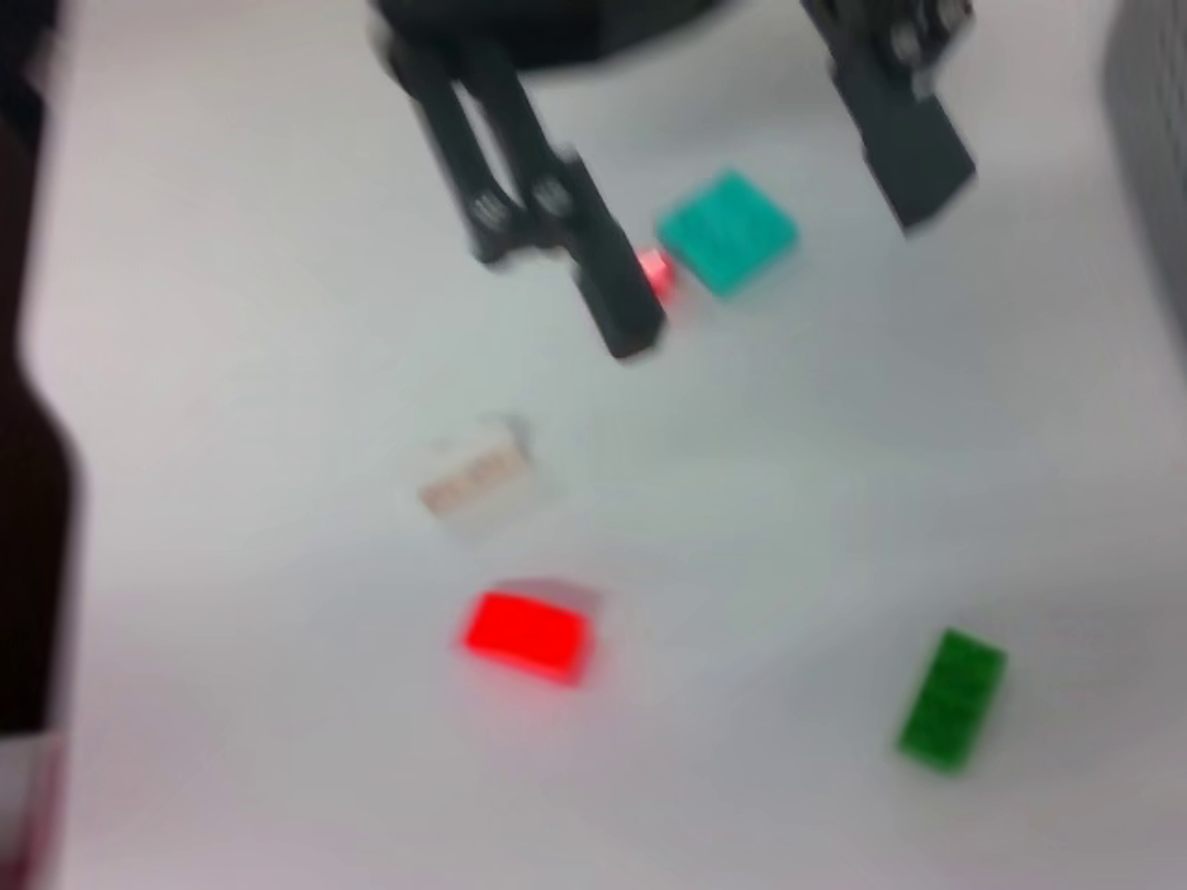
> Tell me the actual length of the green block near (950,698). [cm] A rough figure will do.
4 centimeters
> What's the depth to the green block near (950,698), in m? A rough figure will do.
0.27 meters
